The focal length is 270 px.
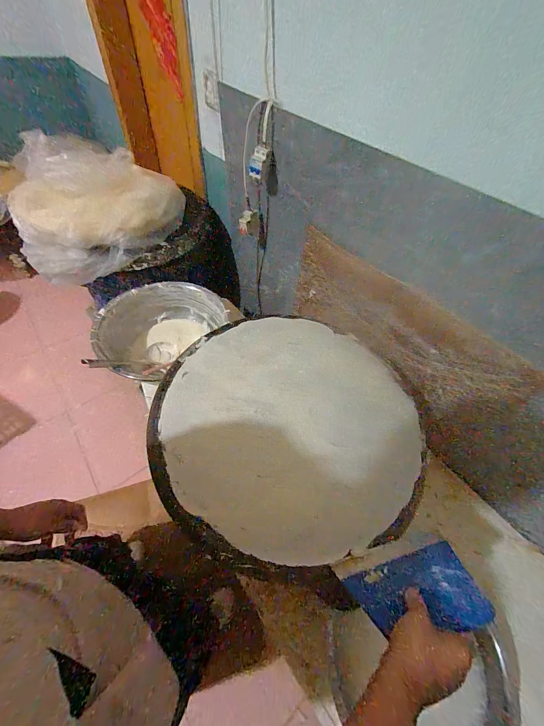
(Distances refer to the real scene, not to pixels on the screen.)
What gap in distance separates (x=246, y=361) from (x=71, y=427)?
4.414ft

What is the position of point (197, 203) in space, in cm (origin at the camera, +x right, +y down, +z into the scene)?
(-28.7, -61.3, 105.1)

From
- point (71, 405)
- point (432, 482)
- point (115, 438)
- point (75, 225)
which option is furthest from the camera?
point (71, 405)

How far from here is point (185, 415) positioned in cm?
53.7

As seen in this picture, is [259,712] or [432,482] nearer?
[432,482]

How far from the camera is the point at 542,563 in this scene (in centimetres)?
69.2

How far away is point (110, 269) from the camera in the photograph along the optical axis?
0.93m

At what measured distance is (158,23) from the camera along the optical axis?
2.084 feet

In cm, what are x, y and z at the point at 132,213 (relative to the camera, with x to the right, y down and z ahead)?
(-49.8, -53.2, 97.1)

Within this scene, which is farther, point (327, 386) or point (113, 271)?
point (113, 271)

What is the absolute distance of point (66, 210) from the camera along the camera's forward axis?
93.9cm

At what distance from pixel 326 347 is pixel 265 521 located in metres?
0.38

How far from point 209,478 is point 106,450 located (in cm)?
115.2

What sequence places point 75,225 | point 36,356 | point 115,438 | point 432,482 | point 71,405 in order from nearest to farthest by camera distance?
point 432,482
point 75,225
point 115,438
point 71,405
point 36,356

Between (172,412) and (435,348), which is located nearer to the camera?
(172,412)

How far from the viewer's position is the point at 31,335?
188.1 cm

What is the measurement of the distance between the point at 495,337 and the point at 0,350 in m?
2.55

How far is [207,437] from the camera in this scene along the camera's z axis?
517 mm

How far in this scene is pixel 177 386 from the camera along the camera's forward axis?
0.57 meters

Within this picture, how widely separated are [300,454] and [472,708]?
1.816 feet

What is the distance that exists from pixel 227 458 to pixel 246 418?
8.3 centimetres

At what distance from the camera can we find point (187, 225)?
3.356 ft

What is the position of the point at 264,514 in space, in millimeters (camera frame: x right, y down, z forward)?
(-13, 251, 453)
